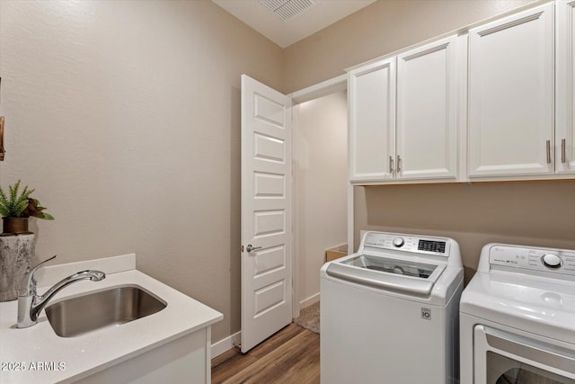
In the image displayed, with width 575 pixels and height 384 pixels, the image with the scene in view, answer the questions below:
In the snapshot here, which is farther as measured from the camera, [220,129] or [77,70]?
[220,129]

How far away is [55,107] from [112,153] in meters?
0.34

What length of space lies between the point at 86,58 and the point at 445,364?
2459 millimetres

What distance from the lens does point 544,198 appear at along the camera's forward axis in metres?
1.48

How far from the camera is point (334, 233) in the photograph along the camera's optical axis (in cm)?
360

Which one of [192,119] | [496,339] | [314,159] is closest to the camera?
[496,339]

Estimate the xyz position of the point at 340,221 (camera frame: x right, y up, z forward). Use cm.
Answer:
(74, -42, 371)

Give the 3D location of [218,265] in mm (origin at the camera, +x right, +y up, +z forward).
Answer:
(-575, -616, 2191)

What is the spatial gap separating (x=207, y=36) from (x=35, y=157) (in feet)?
4.85

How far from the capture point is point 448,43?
1.54 m

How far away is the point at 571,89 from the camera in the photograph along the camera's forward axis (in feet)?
3.98

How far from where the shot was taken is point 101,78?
156cm

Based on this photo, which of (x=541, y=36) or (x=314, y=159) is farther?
(x=314, y=159)

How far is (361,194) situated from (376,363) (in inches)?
48.7

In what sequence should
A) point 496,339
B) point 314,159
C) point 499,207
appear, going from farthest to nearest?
point 314,159, point 499,207, point 496,339

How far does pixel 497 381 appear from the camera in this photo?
43.8 inches

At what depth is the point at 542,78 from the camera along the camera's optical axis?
1.28 m

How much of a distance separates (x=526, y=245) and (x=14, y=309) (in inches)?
99.4

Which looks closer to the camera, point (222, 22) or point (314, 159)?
point (222, 22)

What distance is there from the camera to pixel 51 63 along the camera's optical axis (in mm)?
1394

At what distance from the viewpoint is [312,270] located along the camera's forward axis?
3182mm

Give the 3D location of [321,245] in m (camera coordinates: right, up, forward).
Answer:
(0.43, -0.68, 3.32)

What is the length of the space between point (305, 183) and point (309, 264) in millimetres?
980
